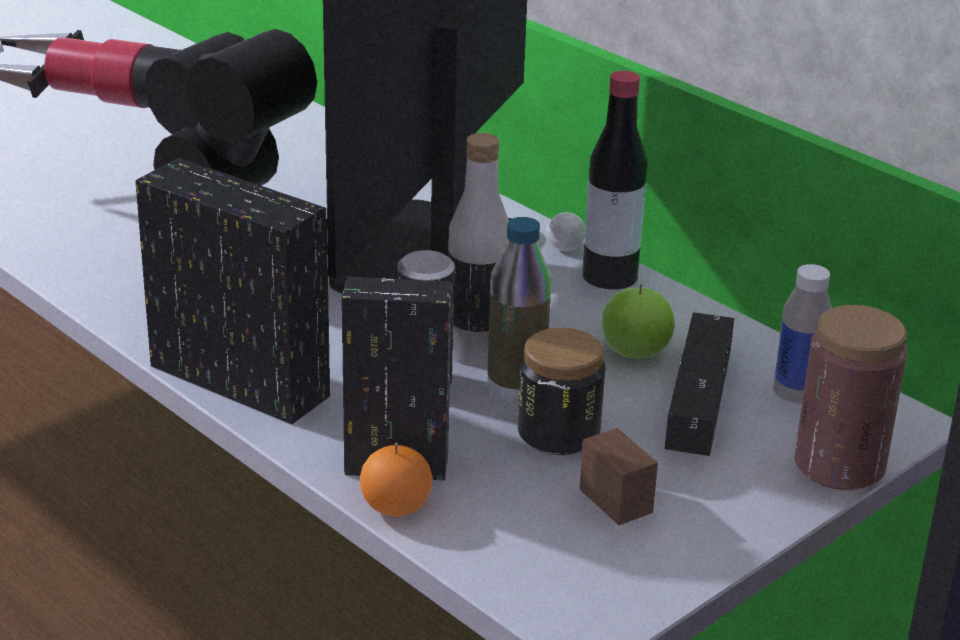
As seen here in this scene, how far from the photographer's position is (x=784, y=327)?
1643 mm

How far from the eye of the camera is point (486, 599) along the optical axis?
4.619 ft

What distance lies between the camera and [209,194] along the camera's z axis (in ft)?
5.140

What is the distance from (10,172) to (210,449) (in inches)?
39.13

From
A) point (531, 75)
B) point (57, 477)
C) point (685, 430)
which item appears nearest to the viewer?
point (685, 430)

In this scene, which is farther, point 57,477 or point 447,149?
point 57,477

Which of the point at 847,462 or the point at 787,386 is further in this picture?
the point at 787,386

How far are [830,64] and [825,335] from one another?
2.572 metres

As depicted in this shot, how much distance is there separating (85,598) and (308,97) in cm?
117.5

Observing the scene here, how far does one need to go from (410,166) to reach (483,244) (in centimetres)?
15.8

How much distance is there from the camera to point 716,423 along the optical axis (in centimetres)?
163.5

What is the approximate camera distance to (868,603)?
6.719ft

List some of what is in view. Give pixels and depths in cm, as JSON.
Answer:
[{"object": "box", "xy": [236, 288], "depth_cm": 157.5}, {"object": "monitor", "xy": [407, 119], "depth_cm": 171.6}]

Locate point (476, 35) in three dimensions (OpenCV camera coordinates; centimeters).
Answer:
(-0.4, -29.0, 177.4)

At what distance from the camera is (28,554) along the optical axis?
2700 millimetres

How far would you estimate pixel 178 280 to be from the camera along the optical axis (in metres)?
1.615

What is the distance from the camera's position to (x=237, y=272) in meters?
1.565

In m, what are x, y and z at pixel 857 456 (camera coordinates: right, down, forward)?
(0.331, 0.120, 1.524)
